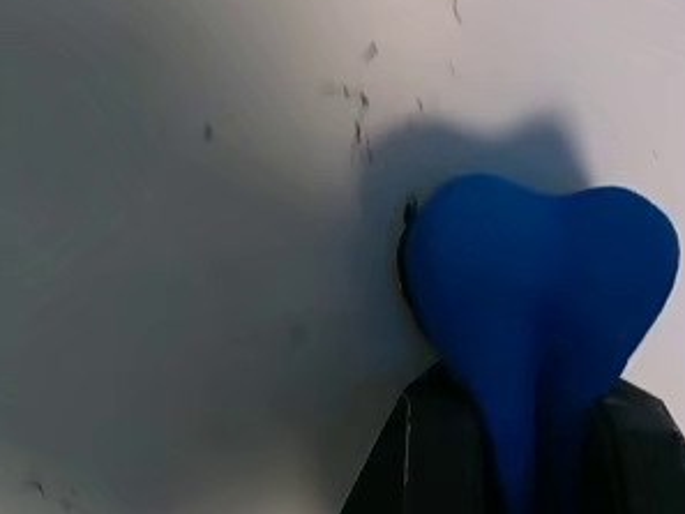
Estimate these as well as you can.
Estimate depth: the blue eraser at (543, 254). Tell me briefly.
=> It's about 11.2cm away.
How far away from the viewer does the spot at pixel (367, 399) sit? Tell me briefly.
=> About 13.9cm.
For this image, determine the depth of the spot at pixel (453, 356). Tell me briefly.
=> Its depth is about 11.0cm.
